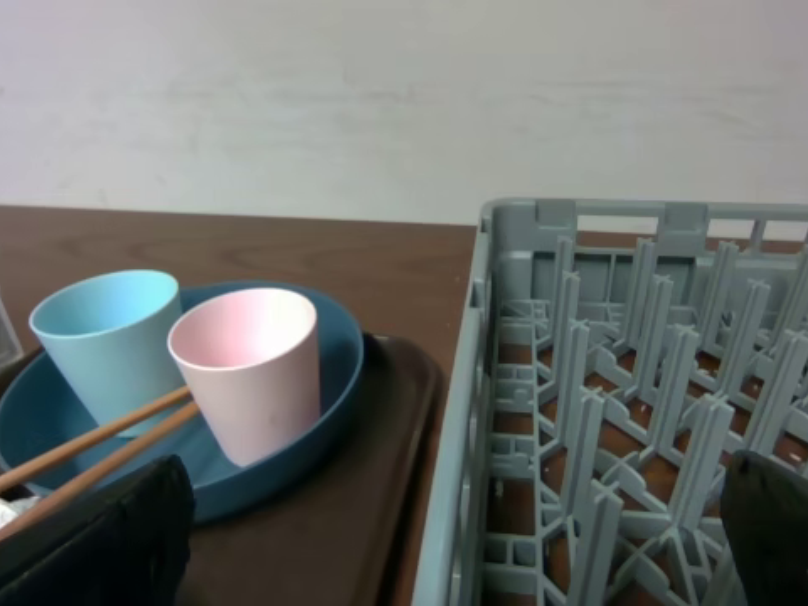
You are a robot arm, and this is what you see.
[request] The distance from the gripper fingertips to the plate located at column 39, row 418 is what? Answer in cm.
[reply] 31.5 cm
